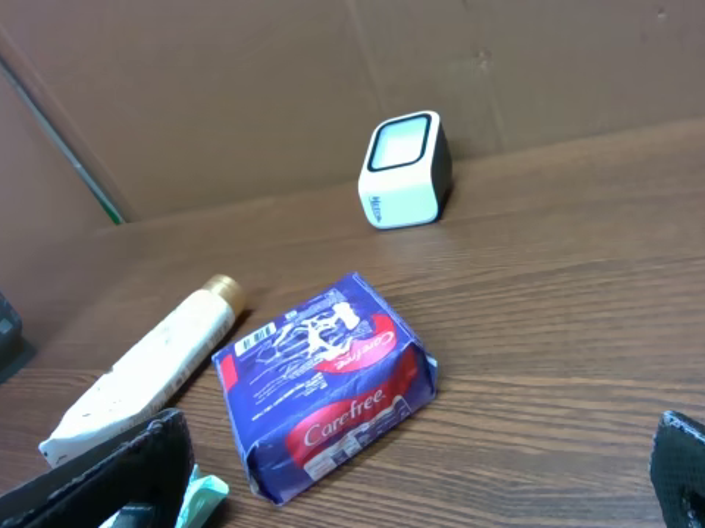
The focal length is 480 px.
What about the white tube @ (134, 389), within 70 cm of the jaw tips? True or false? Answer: True
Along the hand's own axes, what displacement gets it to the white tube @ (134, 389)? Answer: Left: 23.2 cm, down: 18.2 cm, forward: 23.2 cm
